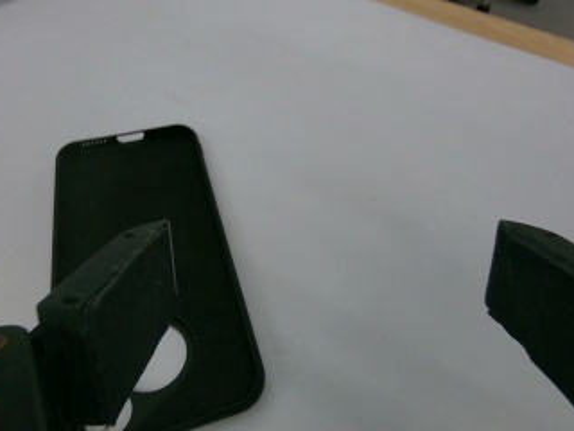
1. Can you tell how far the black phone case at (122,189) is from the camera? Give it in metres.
0.218 metres
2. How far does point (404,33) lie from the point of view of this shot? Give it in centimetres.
33.5 centimetres
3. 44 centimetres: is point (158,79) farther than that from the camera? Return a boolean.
False
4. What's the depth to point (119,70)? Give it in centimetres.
28.6 centimetres
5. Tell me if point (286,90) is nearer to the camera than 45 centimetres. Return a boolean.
True
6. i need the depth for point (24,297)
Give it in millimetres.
180 millimetres
